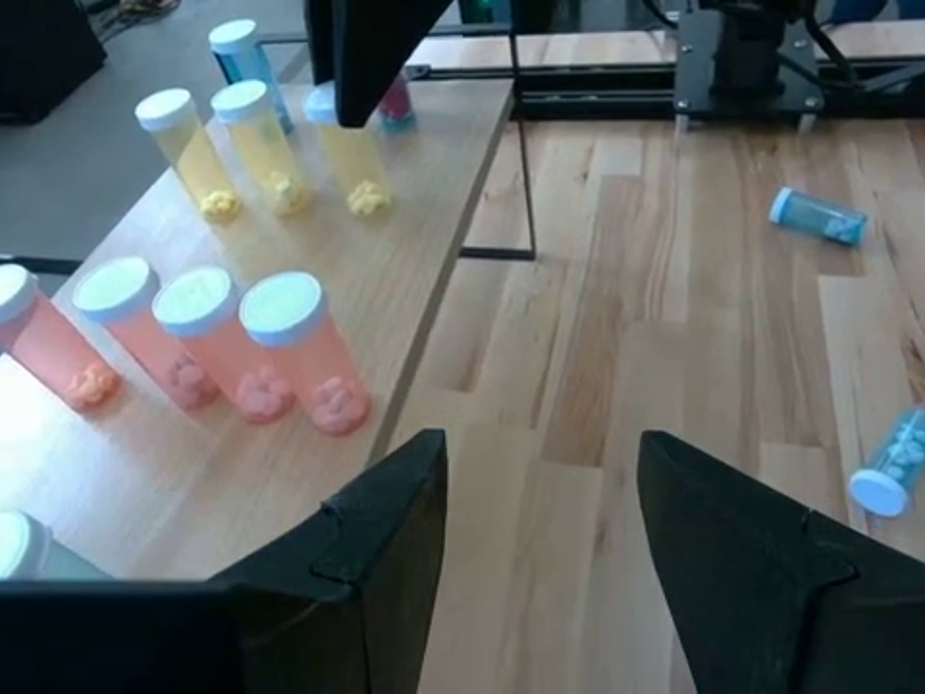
Operator: In image terms, which way, left or right, should the gripper shift to go from the yellow bottle at [243, 99] over to the pink bottle at [2, 307]?
Robot: left
Operator: If you spun the picture half a turn, which of the yellow bottle at [243, 99] or the pink bottle at [2, 307] would sit lower in the frame?
Robot: the yellow bottle
Operator: Would it be false to say the pink bottle at [2, 307] is to the left of the yellow bottle at [243, 99] from the camera's view?
Robot: no
Operator: If rows were numbered upward starting from the bottom edge, which of the yellow bottle at [243, 99] or the pink bottle at [2, 307] would be in a higher-numbered row?
Robot: the yellow bottle
